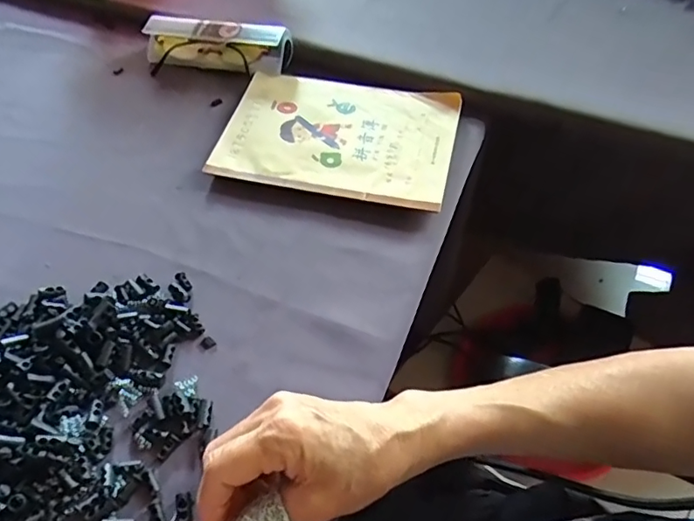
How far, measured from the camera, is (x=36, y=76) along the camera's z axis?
1.913 ft

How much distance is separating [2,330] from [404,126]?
371mm

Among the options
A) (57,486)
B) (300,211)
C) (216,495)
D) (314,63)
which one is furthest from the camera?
(314,63)

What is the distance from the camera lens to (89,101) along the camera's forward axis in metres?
0.562

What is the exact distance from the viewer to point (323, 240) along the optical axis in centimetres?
45.4

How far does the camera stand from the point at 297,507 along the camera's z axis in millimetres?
282

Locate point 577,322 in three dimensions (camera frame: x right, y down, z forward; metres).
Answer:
(0.326, 0.087, 0.772)

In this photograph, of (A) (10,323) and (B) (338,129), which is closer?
(A) (10,323)

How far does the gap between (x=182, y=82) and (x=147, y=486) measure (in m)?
0.414

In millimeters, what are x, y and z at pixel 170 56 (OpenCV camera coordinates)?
(-190, -220, 588)

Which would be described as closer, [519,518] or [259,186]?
[519,518]

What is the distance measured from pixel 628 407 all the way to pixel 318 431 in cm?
18.7

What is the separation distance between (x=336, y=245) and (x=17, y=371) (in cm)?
24.6

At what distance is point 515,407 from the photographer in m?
0.315

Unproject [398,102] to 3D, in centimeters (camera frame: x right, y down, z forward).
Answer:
(5.0, -15.4, 53.3)

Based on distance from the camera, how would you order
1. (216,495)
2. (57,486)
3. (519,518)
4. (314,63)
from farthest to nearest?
1. (314,63)
2. (519,518)
3. (57,486)
4. (216,495)

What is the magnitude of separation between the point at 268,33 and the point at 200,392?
1.223 feet

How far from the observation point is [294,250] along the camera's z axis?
45.1 centimetres

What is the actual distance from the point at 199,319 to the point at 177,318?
0.62 inches

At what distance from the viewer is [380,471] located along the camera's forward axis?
0.286 m

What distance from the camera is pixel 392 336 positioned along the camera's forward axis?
0.395 m

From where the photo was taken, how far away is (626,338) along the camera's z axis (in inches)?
29.78
